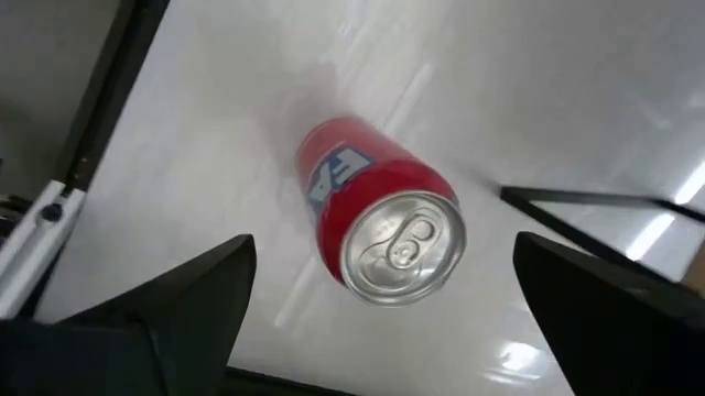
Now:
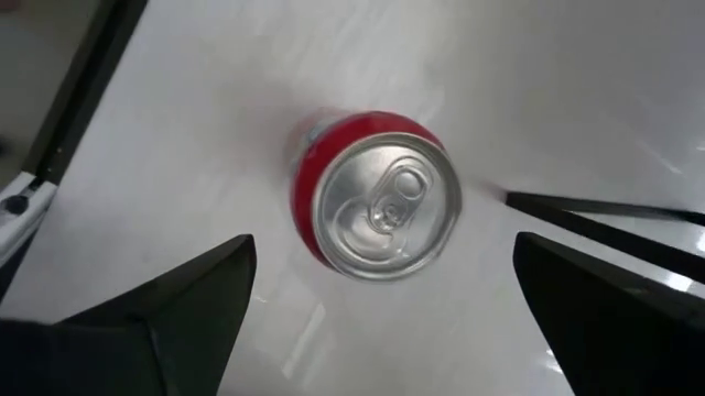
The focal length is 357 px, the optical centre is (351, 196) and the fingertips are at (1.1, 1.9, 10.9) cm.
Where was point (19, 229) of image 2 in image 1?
[58, 235]
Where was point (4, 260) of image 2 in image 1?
[47, 264]
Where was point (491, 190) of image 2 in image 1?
[487, 184]
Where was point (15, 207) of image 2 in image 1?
[52, 215]
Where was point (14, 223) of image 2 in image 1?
[54, 231]
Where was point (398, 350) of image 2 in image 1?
[392, 324]
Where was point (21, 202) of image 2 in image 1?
[56, 210]
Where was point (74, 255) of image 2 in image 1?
[105, 254]
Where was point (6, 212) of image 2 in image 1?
[44, 220]
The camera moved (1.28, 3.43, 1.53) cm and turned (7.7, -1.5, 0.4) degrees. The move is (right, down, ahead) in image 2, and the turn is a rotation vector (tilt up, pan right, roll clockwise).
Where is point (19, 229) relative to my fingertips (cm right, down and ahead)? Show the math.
Same point in image 1: (58, 235)
Lens distortion: small
With the camera's turn undone = (58, 235) rotated by (-7.7, 1.5, -0.4) degrees = (67, 285)
Shift in y = 285 − 229 = 56 px
Pixels from centre = 285 − 196 = 89 px
Depth = (focal length × move down − pixels from centre × move ahead) / shift = (357 × 3.43 − 89 × 1.53) / 56 = (1224.51 − 136.17) / 56 = 1088.34 / 56 = 19.4 cm
Right of the camera ≈ -18.3 cm
Down from the camera ≈ 1.8 cm
Offset = (right, down, depth) − fingertips = (-18.3, 1.8, 19.4) − (1.1, 1.9, 10.9) = (-19.4, -0.1, 8.5) cm
Between the fingers? no
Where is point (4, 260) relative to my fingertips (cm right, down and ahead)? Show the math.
Same point in image 1: (47, 264)
Lens distortion: small
With the camera's turn undone = (47, 264) rotated by (-7.7, 1.5, -0.4) degrees = (53, 315)
Shift in y = 315 − 260 = 55 px
Pixels from centre = 315 − 196 = 119 px
Depth = (focal length × move down − pixels from centre × move ahead) / shift = (357 × 3.43 − 119 × 1.53) / 55 = (1224.51 − 182.07) / 55 = 1042.44 / 55 = 19.0 cm
Right of the camera ≈ -18.7 cm
Down from the camera ≈ 3.4 cm
Offset = (right, down, depth) − fingertips = (-18.7, 3.4, 19.0) − (1.1, 1.9, 10.9) = (-19.8, 1.5, 8.1) cm
Between the fingers? no
